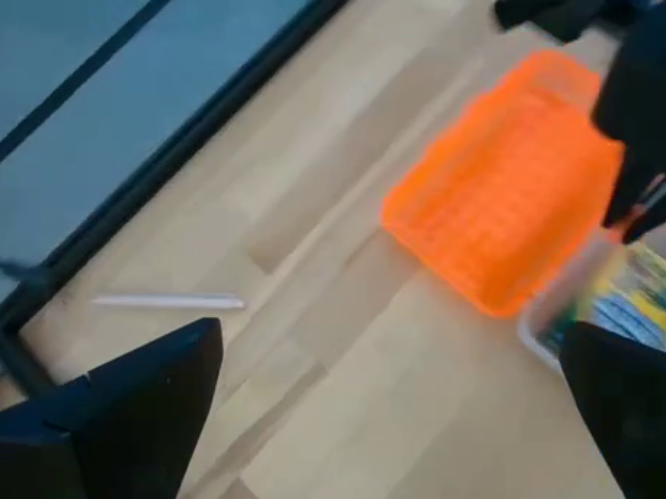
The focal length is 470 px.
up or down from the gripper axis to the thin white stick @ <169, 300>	Down.
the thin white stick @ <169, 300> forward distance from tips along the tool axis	28.1 cm.
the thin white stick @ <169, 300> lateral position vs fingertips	16.8 cm left.
